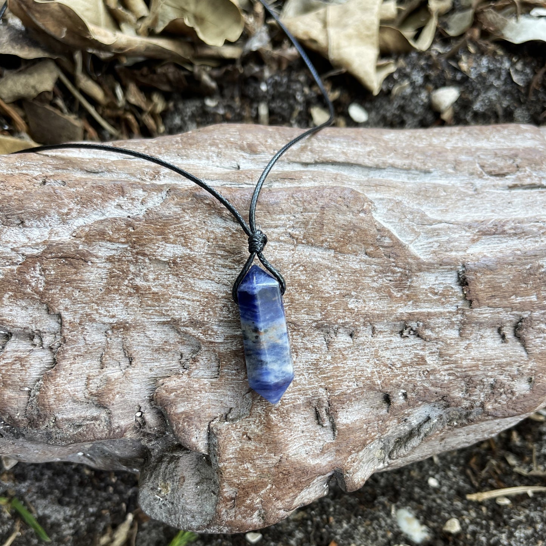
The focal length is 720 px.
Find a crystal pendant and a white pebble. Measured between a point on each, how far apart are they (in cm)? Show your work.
Crystal pendant: at (264, 334), depth ≈ 17.2 cm
White pebble: at (411, 526), depth ≈ 21.4 cm
Difference across the image ≈ 7.4 cm
Depth difference = 21.4 - 17.2 = 4.2 cm
Distance = sqrt(difference across the image^2 + depth difference^2) = sqrt(7.4^2 + 4.2^2) = 8.5 cm
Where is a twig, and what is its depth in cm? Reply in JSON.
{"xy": [87, 105], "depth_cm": 22.2}
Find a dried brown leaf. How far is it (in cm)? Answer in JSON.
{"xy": [51, 124], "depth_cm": 21.5}
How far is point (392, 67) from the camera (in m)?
0.235
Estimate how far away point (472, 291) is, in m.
0.186
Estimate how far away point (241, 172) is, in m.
0.190
